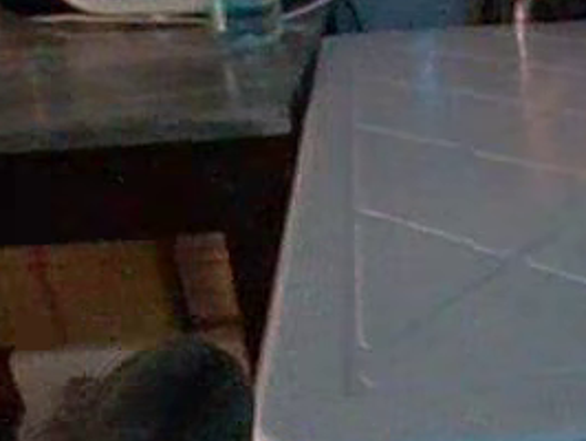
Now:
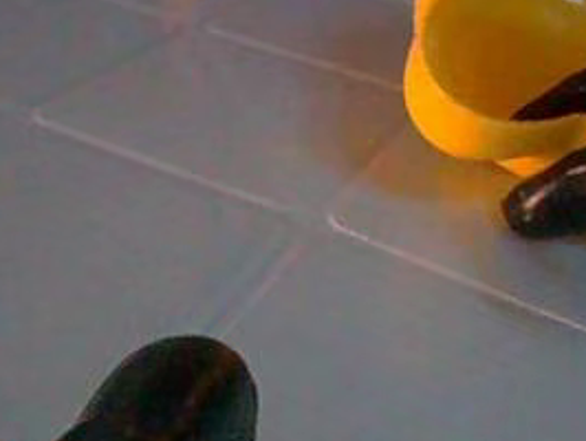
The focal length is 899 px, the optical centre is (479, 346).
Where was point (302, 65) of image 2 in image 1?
out of view
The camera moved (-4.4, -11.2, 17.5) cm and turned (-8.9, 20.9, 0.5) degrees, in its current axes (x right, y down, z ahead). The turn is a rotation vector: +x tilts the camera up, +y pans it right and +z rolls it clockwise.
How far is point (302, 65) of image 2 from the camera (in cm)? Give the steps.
Same point in image 1: out of view, so can't triangulate
Depth ≈ 32.4 cm
